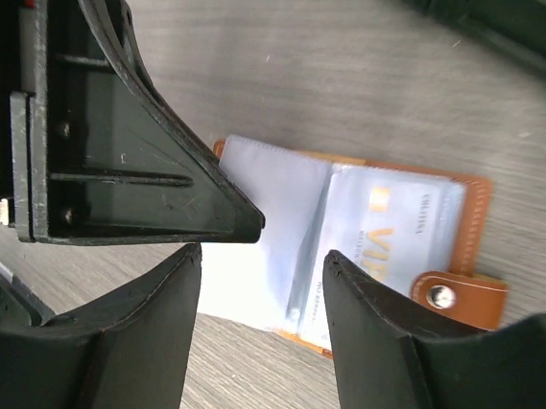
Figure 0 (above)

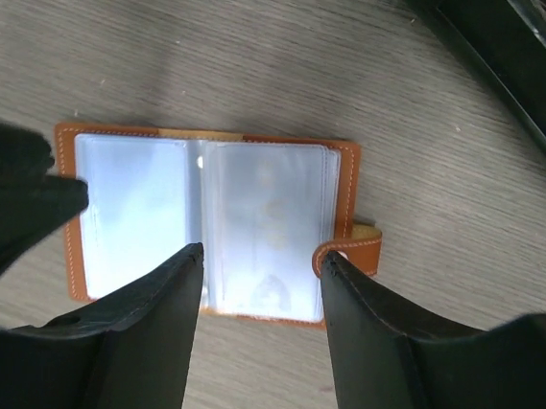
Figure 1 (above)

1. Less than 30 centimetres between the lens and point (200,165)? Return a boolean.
true
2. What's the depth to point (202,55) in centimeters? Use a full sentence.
From the lens, point (202,55) is about 18 centimetres away.
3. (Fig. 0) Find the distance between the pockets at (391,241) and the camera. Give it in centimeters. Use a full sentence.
The image puts the pockets at (391,241) at a depth of 18 centimetres.
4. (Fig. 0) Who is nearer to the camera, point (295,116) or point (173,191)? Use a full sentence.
Between point (295,116) and point (173,191), the lens is nearest to point (173,191).
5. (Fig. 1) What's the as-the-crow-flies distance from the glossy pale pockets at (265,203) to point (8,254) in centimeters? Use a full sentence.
A string stretched from the glossy pale pockets at (265,203) to point (8,254) would measure 11 centimetres.
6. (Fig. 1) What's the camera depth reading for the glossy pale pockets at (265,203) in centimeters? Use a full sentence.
The glossy pale pockets at (265,203) lie at roughly 19 centimetres from the camera.
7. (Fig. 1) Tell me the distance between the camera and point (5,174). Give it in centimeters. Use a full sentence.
The distance from the camera to point (5,174) is 10 centimetres.
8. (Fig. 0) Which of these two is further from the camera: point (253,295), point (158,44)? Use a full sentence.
From the camera's viewpoint, the farther of point (253,295) and point (158,44) is point (158,44).
